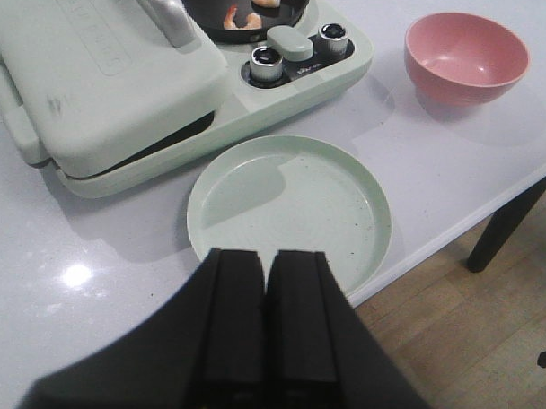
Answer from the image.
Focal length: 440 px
Question: Distance, the spot at pixel (399, 379) to the spot at pixel (46, 82) in centimeters? Round it. Leave out the unit.
Answer: 39

Question: Distance, the spot at pixel (143, 271) to the spot at pixel (541, 121) in centimeters? Round it. Leave out the unit.
Answer: 47

Question: Distance, the spot at pixel (92, 135) to the spot at pixel (145, 24) in centimeters? Round it. Leave out the unit.
Answer: 12

Question: Which is at a greater distance from the camera, the spot at pixel (92, 135) or the spot at pixel (541, 121)?
Answer: spot at pixel (541, 121)

Question: Find the distance between the spot at pixel (143, 271) and the camera. Give it in centimeters. Round it. Leave out the unit.
Answer: 39

Question: Depth reading at the spot at pixel (399, 379) in centimeters? Round it. Leave out the unit.
Answer: 7

Question: quick q: the spot at pixel (74, 2) under 97cm from the cam?
Answer: yes

Question: camera to the spot at pixel (46, 82) distance pls
Give it in centimeters. Round it. Leave out the unit.
Answer: 37

